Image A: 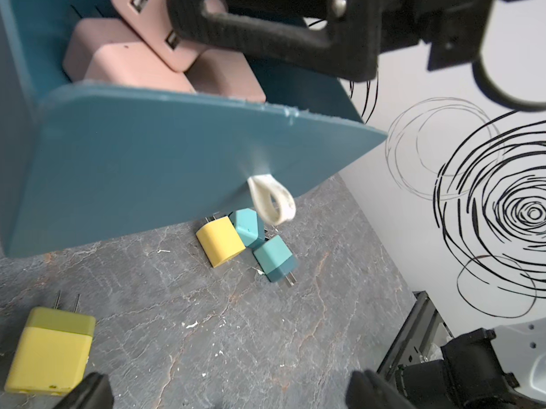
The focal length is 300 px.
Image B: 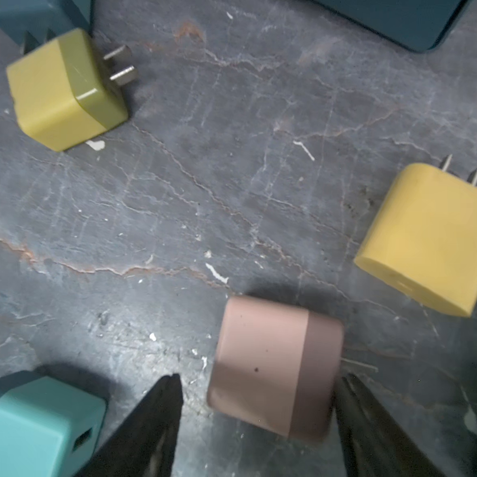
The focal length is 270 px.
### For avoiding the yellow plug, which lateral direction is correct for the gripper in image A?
right

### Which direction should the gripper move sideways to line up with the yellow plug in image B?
right

